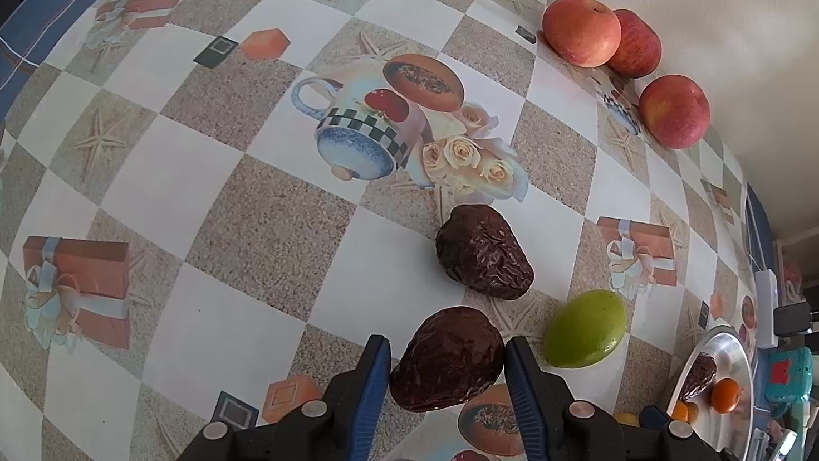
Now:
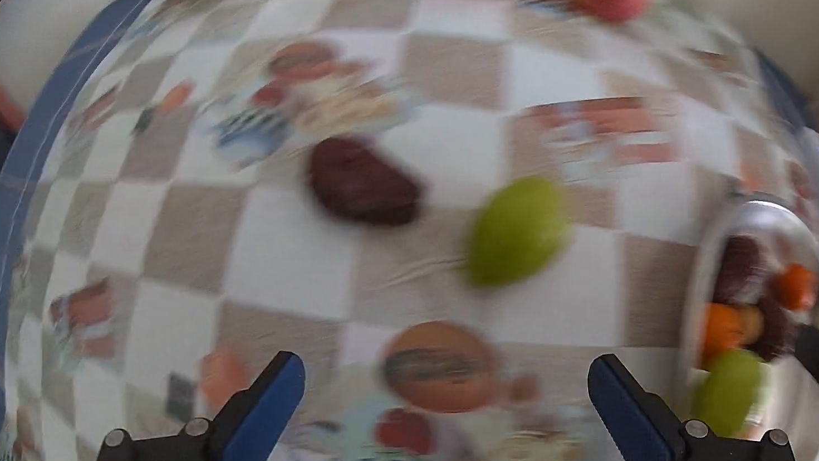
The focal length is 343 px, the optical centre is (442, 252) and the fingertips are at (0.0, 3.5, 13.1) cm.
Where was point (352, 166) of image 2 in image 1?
[501, 246]
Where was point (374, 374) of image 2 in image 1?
[455, 422]
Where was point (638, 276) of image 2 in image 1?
[636, 370]
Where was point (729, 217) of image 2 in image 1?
[703, 340]
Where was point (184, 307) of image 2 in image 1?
[257, 322]
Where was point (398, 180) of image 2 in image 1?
[526, 267]
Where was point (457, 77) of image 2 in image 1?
[558, 167]
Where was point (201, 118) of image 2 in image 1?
[298, 89]
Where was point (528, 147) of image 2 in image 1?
[593, 252]
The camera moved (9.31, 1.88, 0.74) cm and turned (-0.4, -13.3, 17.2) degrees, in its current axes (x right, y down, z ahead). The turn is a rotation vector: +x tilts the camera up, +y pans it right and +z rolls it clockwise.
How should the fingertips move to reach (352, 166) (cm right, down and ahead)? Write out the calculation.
Match in image 1: (501, 246)
Lens distortion: small
Corrected for the turn = (501, 246) rotated by (0.4, 13.3, -17.2) degrees = (582, 212)
Disparity in x = 582 - 352 = 230 px
Pixels from centre = 582 - 442 = 140 px
Depth = (focal length * move right - pixels from centre * move ahead) / disparity = (343 * 9.31 - 140 * 0.74) / 230 = (3193.33 - 103.6) / 230 = 3089.73 / 230 = 13.4 cm
Right of the camera: about -3.7 cm
Down from the camera: about -3.5 cm
From the fingertips = (right, down, depth) - fingertips = (-3.7, -3.5, 13.4) - (0.0, 3.5, 13.1) = (-3.7, -7.0, 0.3) cm
Between the fingers? no
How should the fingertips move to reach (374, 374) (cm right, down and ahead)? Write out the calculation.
Match in image 1: (455, 422)
Lens distortion: small
Corrected for the turn = (455, 422) rotated by (0.4, 13.3, -17.2) degrees = (589, 404)
Disparity in x = 589 - 374 = 215 px
Pixels from centre = 589 - 442 = 147 px
Depth = (focal length * move right - pixels from centre * move ahead) / disparity = (343 * 9.31 - 147 * 0.74) / 215 = (3193.33 - 108.78) / 215 = 3084.55 / 215 = 14.3 cm
Right of the camera: about -3.0 cm
Down from the camera: about 5.4 cm
From the fingertips = (right, down, depth) - fingertips = (-3.0, 5.4, 14.3) - (0.0, 3.5, 13.1) = (-3.0, 1.9, 1.2) cm
Between the fingers? no
